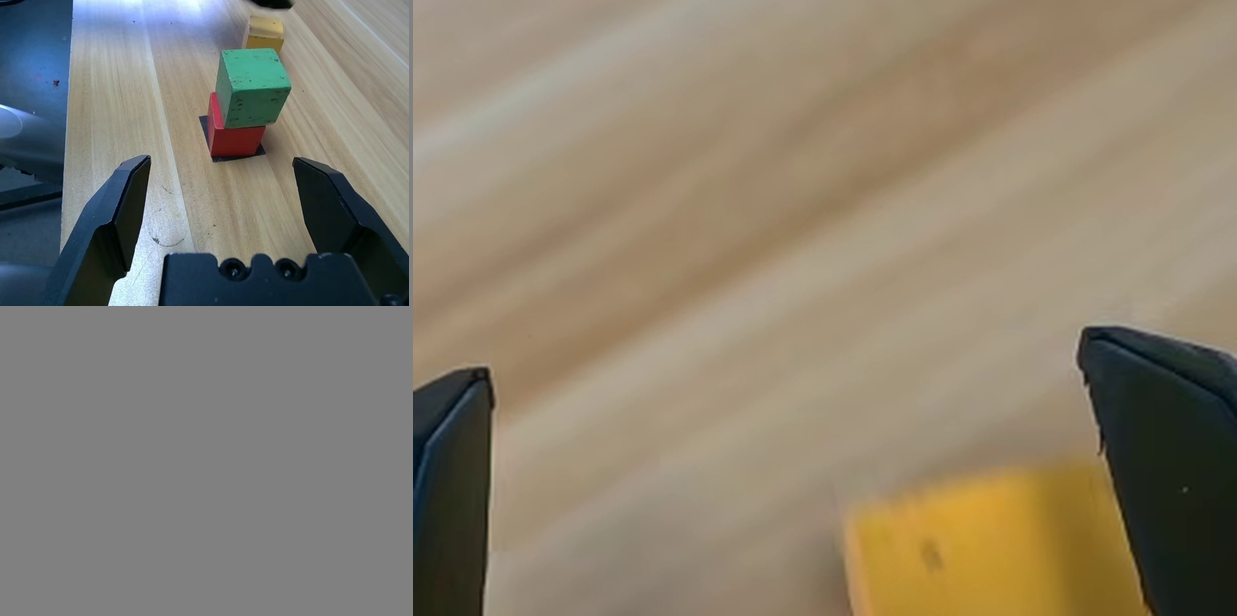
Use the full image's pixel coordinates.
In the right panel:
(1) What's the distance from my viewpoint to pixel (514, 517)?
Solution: 193 mm
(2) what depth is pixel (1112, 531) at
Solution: 154 mm
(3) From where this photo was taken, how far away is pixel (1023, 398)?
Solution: 206 mm
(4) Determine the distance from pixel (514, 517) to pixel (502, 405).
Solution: 26 mm
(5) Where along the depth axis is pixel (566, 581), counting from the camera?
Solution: 185 mm
